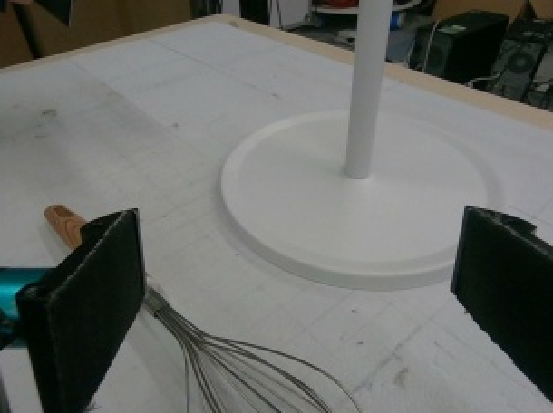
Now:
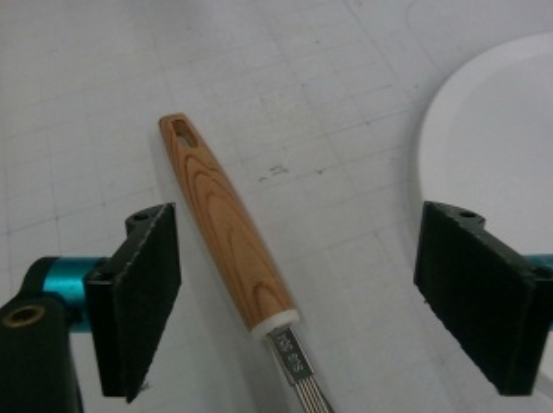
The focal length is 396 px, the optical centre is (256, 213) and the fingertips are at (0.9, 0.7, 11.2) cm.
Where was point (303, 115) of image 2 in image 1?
[149, 190]
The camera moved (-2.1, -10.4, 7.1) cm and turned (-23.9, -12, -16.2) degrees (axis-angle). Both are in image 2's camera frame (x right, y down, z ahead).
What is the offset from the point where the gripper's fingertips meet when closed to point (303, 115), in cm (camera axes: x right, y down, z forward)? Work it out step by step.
Match in image 1: (149, 190)
Lens distortion: small
Without the rotation = (149, 190) rotated by (23.9, 12, 16.2) degrees = (263, -7)
Disparity in y = -7 − 115 = -122 px
Pixels from centre = -7 − 213 = -220 px
Depth = (focal length × move down − pixels from centre × move ahead) ÷ disparity = (396 × (-10.4) − (-220) × 7.1) ÷ (-122) = (-4118.4 − (-1562)) ÷ (-122) = -2556.4 ÷ (-122) = 21.0 cm
Right of the camera = (x − centre x) × depth ÷ focal length = (303 − 256) × 21.0 ÷ 396 = 2.5 cm
Down from the camera = (y − centre y) × depth ÷ focal length = (115 − 213) × 21.0 ÷ 396 = -5.2 cm
Offset = (right, down, depth) − fingertips = (2.5, -5.2, 21.0) − (0.9, 0.7, 11.2) = (1.6, -5.9, 9.8) cm
Between the fingers? no
